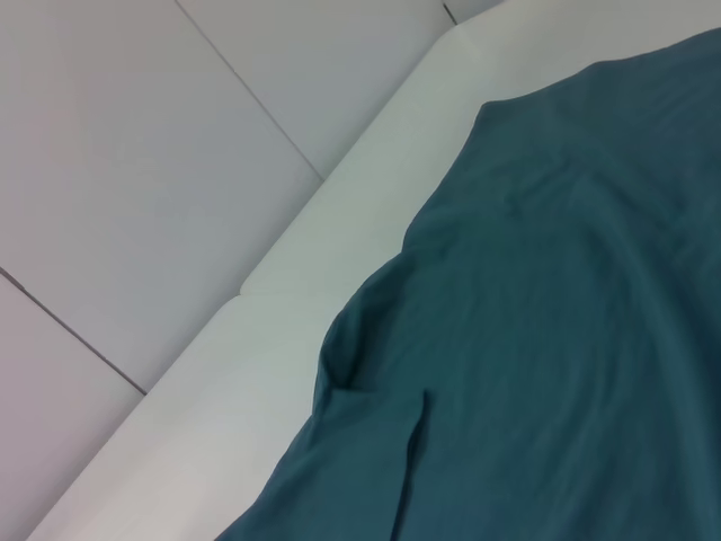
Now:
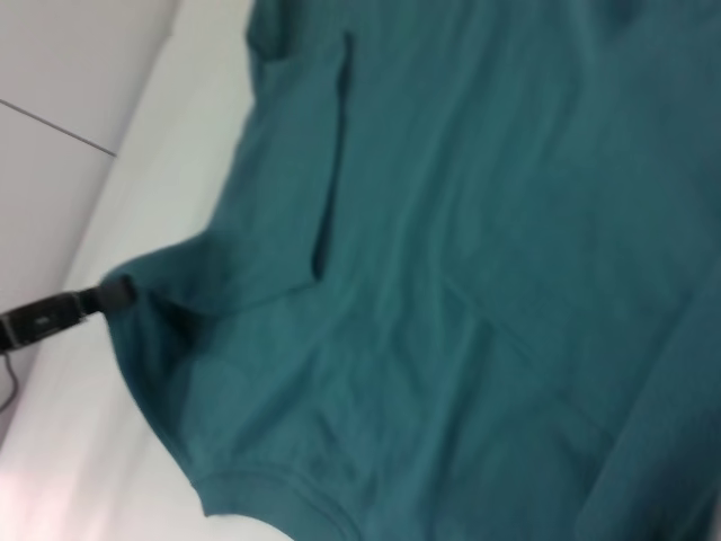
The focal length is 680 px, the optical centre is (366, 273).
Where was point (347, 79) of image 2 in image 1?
[420, 447]
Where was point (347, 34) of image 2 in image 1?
[426, 392]
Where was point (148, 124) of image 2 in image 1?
[188, 378]
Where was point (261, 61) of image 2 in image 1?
[331, 385]
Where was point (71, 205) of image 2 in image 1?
[79, 436]
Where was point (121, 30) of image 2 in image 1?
[194, 279]
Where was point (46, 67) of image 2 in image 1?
[112, 297]
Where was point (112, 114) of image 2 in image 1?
[156, 353]
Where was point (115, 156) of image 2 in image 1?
[143, 394]
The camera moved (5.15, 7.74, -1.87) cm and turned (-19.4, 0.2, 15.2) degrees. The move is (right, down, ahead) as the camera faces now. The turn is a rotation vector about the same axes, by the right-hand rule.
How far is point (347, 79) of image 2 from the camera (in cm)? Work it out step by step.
Same point in image 1: (420, 447)
Lens distortion: small
Corrected for the turn = (420, 447) rotated by (19.4, -0.2, -15.2) degrees = (429, 196)
Shift in y = 196 - 79 = 117 px
Pixels from centre = 196 - 273 = -77 px
Depth = (focal length * move down - pixels from centre * move ahead) / shift = (680 * 7.74 - (-77) * (-1.87)) / 117 = (5263.2 - 143.99) / 117 = 5119.21 / 117 = 43.8 cm
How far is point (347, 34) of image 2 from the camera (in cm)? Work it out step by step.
Same point in image 1: (426, 392)
Lens distortion: small
Corrected for the turn = (426, 392) rotated by (19.4, -0.2, -15.2) degrees = (422, 142)
Shift in y = 142 - 34 = 108 px
Pixels from centre = 142 - 273 = -131 px
Depth = (focal length * move down - pixels from centre * move ahead) / shift = (680 * 7.74 - (-131) * (-1.87)) / 108 = (5263.2 - 244.97) / 108 = 5018.23 / 108 = 46.5 cm
